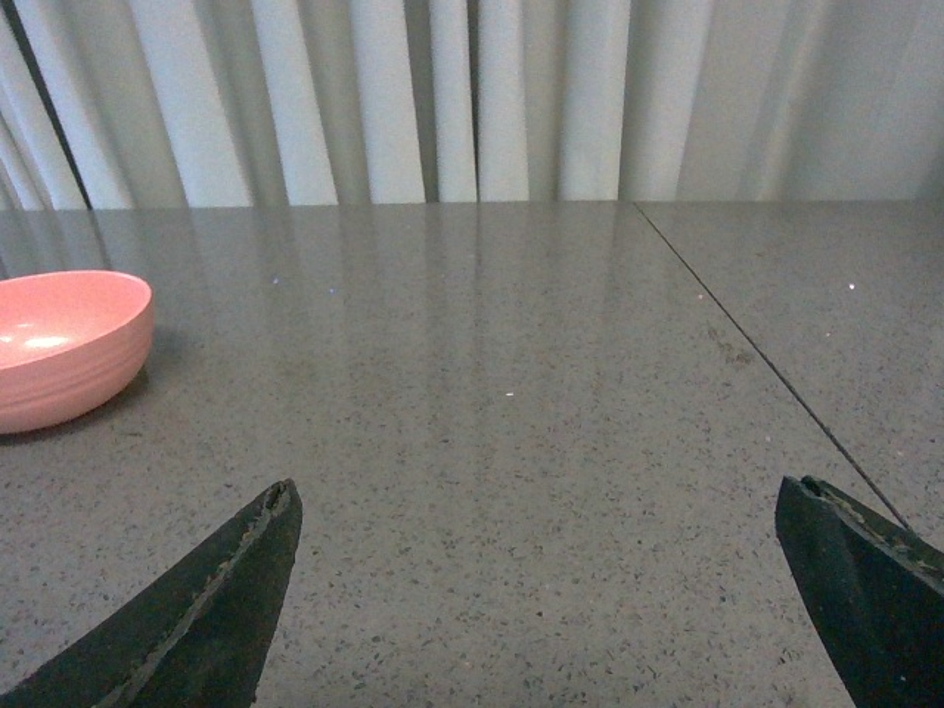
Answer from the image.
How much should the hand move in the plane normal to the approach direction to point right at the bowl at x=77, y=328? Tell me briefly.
It's 10.7 inches left and 4.1 inches down.

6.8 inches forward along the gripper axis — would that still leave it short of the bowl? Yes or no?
yes

